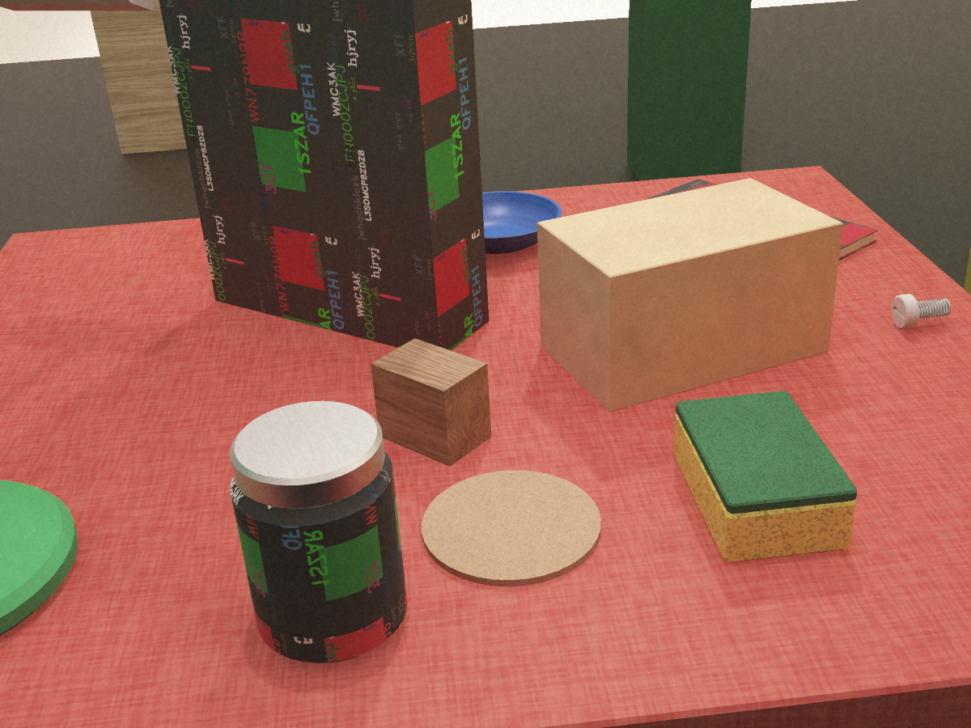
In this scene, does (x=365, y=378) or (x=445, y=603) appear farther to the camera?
(x=365, y=378)

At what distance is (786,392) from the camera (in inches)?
23.46

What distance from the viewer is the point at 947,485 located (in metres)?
0.574

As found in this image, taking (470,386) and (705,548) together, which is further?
(470,386)

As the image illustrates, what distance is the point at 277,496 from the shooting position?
1.433 ft

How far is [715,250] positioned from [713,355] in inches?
2.71

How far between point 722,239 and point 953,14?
15.439 ft

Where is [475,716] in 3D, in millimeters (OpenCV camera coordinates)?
(-4, 146, 452)

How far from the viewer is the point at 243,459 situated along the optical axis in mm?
448

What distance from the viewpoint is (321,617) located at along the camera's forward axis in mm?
463

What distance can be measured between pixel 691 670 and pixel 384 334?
350mm

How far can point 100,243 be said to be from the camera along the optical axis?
938 mm

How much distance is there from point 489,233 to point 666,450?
34.1 centimetres

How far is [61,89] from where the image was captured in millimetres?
4370

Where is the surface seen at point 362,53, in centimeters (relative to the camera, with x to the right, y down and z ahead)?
(-7.3, -18.4, 64.9)

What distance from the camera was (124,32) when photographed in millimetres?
3377

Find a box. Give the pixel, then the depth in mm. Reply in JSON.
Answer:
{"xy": [686, 289], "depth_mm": 638}

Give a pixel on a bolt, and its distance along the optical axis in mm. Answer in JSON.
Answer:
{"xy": [916, 311], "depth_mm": 714}

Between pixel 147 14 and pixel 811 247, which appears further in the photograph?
pixel 147 14
